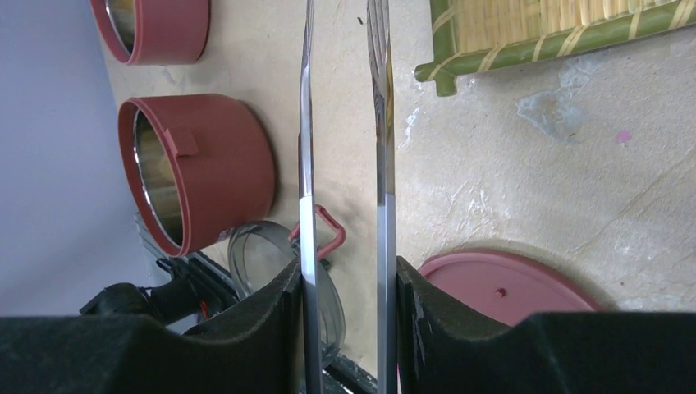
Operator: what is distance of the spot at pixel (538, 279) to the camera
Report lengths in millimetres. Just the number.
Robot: 186
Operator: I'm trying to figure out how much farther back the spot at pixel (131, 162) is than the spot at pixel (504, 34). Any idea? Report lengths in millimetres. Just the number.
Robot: 201
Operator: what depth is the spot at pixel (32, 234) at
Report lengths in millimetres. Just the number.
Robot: 642
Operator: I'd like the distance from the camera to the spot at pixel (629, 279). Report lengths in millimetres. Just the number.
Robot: 164
